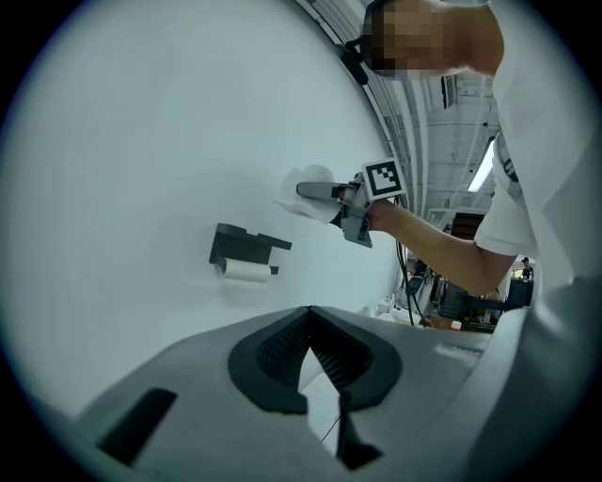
The direct distance between the held roll located at (321, 174) and the spot at (227, 174) works out to 22 centimetres.
The direct distance between the spot at (375, 185) and the spot at (202, 151) works out to 37 centimetres.
Seen from the camera, of the held roll located at (321, 174) and the spot at (375, 185) the further one is the held roll located at (321, 174).
The depth of the spot at (227, 174) is 30 centimetres.
In this image, the spot at (281, 109) is behind the spot at (222, 274) by roughly 6 centimetres.
